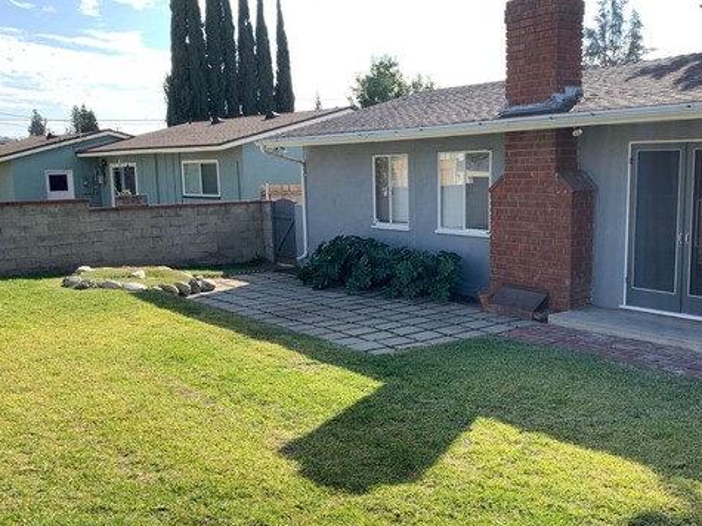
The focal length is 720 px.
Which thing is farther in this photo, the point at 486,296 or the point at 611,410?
the point at 486,296

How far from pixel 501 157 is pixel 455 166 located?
98 centimetres

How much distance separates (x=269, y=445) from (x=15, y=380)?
2.75 meters

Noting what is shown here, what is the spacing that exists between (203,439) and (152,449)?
1.08ft

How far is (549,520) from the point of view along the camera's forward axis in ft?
11.3

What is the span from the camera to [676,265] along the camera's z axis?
313 inches

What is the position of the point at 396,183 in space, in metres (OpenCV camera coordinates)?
(0.76, -1.30, 11.95)

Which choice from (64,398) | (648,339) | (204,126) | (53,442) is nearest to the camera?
(53,442)

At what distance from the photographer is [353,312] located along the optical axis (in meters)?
9.56

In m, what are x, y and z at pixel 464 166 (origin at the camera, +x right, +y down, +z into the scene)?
(1.66, -1.41, 10.51)

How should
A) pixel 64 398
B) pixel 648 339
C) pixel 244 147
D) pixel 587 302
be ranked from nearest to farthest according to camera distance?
1. pixel 64 398
2. pixel 648 339
3. pixel 587 302
4. pixel 244 147

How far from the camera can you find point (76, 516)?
12.0 ft

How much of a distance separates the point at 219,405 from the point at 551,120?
5034 mm

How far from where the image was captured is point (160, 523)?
356 centimetres

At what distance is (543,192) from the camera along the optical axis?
889 centimetres

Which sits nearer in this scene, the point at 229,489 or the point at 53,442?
the point at 229,489

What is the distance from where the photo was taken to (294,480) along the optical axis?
4028 mm

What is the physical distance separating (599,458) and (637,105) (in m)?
4.45

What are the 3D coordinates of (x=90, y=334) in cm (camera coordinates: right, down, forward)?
(-281, 78, 802)

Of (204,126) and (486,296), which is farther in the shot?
(204,126)

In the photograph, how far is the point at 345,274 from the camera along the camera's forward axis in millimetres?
11707

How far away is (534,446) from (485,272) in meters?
5.95

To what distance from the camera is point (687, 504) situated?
11.8ft
